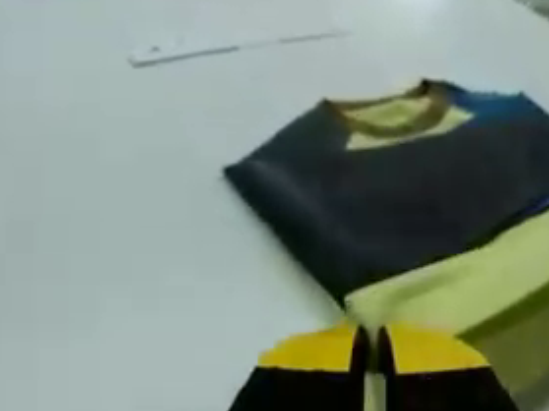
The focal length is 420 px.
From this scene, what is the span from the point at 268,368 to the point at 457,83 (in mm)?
428

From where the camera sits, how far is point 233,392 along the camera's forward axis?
0.209 meters

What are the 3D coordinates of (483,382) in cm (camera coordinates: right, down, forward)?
(4.3, 4.0, 7.7)

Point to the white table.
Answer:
[18, 236]

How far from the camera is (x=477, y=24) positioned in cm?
55.7

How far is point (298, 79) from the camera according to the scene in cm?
41.7

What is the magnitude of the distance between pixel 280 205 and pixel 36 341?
7.60 inches

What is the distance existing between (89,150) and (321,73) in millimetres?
249

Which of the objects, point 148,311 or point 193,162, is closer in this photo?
point 148,311

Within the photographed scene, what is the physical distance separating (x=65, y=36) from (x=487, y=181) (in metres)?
0.541

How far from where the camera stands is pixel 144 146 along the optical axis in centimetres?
34.2

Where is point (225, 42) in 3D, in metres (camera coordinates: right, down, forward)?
(-0.064, -0.190, 0.468)

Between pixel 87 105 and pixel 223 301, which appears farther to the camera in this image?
pixel 87 105

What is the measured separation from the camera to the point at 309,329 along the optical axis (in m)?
0.235

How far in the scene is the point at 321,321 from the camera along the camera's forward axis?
9.38 inches

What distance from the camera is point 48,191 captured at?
30.3cm

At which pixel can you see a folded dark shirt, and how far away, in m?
[412, 179], 0.308 m

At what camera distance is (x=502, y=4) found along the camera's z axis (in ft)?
2.120

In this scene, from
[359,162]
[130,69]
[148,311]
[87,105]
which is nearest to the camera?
[148,311]
